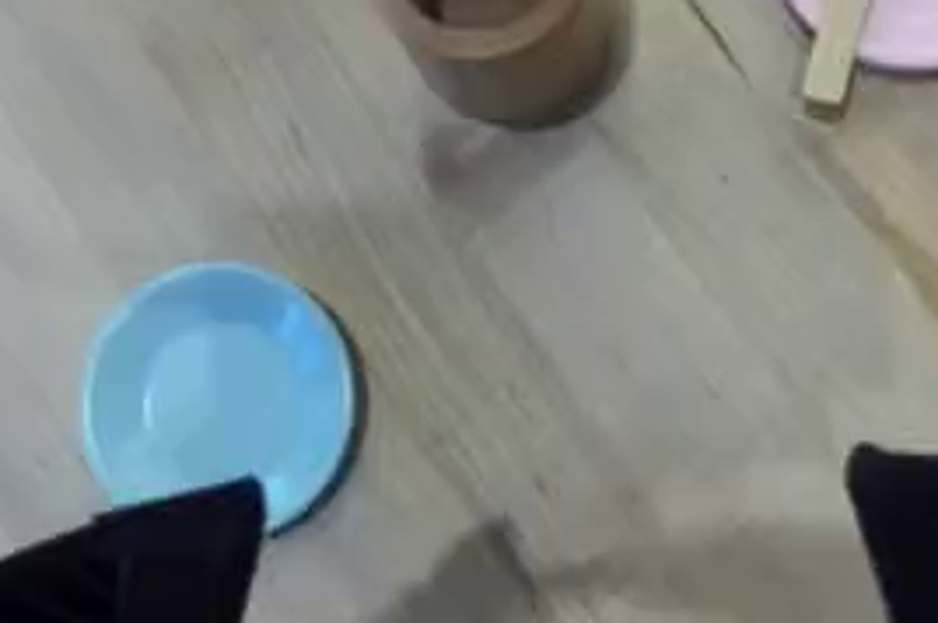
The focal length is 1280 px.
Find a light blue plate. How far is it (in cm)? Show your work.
Pixel: (218, 390)
Opposite edges: (90, 368), (359, 418)
Apparent size = sqrt((359 - 90)^2 + (418 - 368)^2) = 274 px
Physical size: about 8.0 cm
Depth = focal length * physical size / apparent size = 1280 * 8.0 / 274 = 37.4 cm
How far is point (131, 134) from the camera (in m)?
0.38
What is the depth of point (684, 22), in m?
0.36
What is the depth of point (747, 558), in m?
0.35
